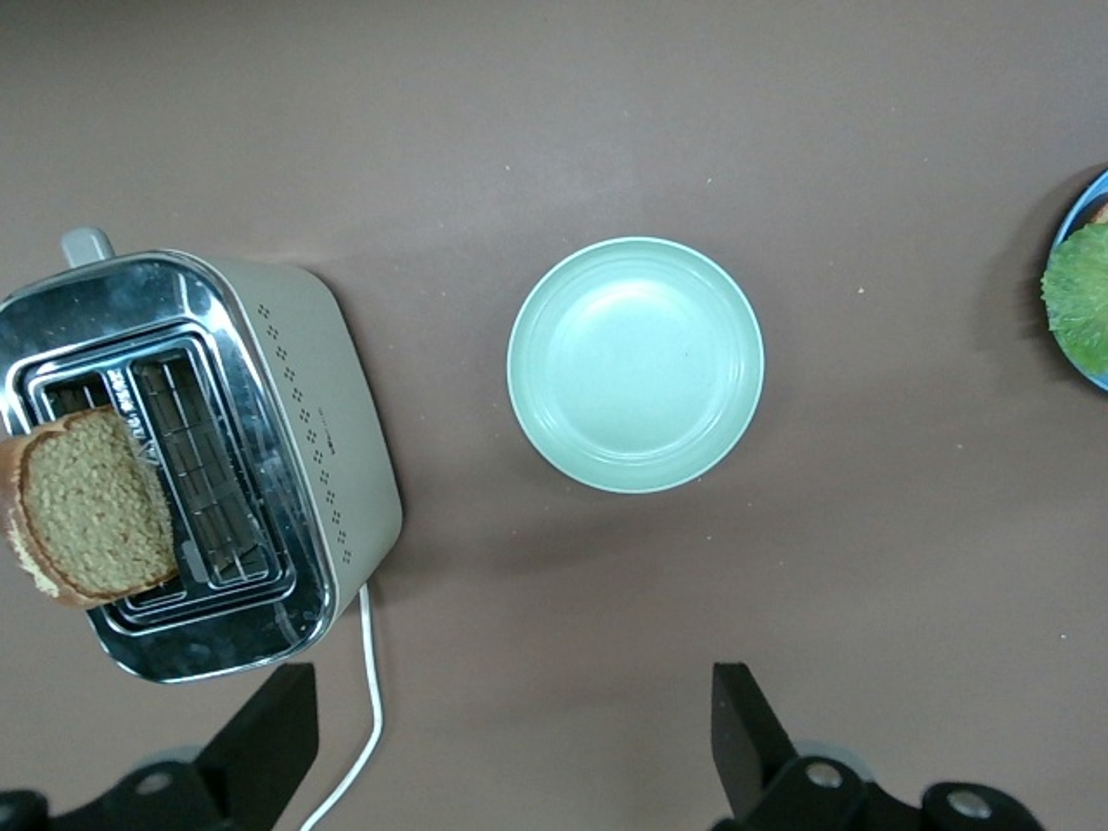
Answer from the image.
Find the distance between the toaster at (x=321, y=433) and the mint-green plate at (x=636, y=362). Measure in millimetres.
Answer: 247 millimetres
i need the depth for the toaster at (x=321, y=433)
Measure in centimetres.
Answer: 42.4 centimetres
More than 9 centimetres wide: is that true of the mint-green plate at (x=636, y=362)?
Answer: yep
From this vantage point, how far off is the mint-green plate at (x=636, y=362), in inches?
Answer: 21.2 inches
